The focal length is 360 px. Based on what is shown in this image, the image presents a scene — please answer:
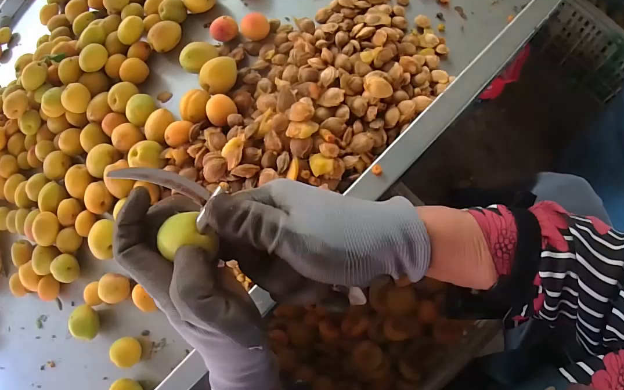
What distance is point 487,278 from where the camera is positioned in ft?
0.719

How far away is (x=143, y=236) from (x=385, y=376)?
418mm

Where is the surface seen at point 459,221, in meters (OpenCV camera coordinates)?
(0.095, 0.014, 0.217)

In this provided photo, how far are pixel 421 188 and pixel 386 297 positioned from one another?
0.348 m

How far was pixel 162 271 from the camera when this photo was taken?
0.215 metres

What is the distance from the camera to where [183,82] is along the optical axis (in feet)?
1.500

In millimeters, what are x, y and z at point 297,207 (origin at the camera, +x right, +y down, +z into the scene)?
(-8, 7, 210)

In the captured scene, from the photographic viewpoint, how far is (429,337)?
48.8 cm

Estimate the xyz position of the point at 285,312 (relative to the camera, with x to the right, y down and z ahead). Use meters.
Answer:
(-0.044, 0.195, 0.570)

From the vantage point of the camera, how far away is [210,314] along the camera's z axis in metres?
0.192

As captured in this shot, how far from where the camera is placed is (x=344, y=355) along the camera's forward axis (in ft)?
1.664

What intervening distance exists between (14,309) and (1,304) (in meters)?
0.058

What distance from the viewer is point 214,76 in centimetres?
39.0

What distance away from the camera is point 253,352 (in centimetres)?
21.9

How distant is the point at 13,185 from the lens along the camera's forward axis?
1.477 ft

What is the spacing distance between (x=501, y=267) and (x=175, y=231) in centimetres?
21.5

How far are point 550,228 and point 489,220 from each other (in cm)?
5.2
